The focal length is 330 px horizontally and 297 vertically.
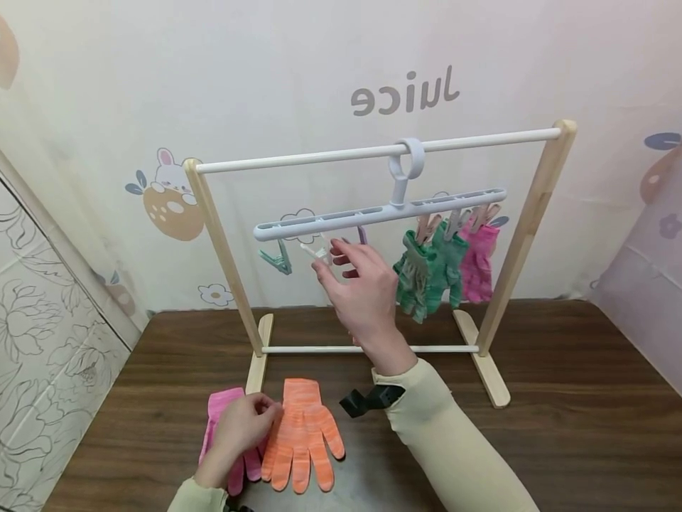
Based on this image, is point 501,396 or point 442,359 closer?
point 501,396

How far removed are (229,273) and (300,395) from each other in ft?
0.909

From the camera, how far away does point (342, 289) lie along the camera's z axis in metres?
0.381

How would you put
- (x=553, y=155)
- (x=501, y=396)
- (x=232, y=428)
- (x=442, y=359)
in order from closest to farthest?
(x=553, y=155), (x=232, y=428), (x=501, y=396), (x=442, y=359)

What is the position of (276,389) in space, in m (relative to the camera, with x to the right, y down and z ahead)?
(-0.119, 0.273, 0.599)

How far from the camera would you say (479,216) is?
540mm

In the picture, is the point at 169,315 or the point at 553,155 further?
the point at 169,315

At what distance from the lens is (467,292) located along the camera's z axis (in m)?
0.630

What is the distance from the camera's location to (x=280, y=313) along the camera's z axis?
765mm

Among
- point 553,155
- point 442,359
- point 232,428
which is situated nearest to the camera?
point 553,155

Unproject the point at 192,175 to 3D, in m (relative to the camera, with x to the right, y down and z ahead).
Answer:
(-0.185, -0.111, 0.391)

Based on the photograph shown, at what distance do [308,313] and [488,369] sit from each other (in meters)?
0.378

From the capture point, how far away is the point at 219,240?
473mm

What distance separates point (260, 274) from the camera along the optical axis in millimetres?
714

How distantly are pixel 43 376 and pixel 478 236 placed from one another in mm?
727

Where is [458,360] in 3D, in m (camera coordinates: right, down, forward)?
(0.220, 0.219, 0.666)

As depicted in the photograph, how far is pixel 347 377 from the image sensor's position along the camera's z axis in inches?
24.73

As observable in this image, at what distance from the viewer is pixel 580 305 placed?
73.4 cm

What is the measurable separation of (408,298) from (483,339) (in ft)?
0.523

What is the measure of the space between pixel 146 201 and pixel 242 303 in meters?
0.292

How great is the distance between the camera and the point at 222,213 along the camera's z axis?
24.58 inches

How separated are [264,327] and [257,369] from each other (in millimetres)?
114

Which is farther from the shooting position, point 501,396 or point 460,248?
point 501,396
